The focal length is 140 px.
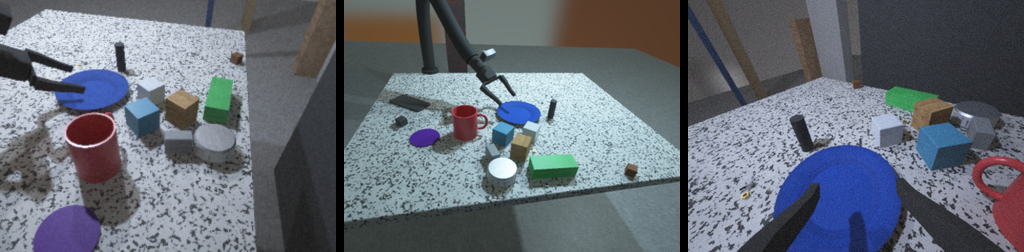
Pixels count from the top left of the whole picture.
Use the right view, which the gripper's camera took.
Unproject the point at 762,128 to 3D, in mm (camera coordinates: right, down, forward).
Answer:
(-263, 6, 404)

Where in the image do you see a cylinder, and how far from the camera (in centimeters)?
(801, 132), 28.0 centimeters

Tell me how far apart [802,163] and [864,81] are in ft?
2.955

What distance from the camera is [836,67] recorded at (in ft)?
6.118

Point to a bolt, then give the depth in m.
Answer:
(748,185), 0.247 m

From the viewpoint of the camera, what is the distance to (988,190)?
18.3 cm

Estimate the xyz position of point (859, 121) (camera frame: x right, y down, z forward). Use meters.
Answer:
(0.008, -0.012, 0.388)

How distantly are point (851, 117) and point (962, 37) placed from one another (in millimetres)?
610

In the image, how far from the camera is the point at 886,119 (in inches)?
11.68

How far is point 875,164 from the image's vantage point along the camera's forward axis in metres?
0.252

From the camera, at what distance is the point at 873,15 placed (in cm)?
79.1

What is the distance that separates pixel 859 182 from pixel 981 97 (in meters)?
0.748

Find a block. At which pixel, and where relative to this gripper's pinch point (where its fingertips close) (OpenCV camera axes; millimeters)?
(931, 113), offset (144, -93, 122)

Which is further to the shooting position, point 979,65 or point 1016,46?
point 979,65

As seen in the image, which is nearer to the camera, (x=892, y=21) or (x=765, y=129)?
(x=765, y=129)

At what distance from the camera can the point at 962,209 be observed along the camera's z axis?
0.633 feet

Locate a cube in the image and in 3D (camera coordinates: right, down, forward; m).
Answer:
(887,130), at (0.060, 0.008, 0.276)

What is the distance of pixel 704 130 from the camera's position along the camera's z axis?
1.393ft

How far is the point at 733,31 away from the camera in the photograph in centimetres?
192.5

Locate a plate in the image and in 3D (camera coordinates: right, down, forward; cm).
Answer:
[845,200], at (-1.6, 11.0, 21.3)

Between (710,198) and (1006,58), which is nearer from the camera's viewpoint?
(710,198)

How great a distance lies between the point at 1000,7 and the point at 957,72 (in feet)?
0.779
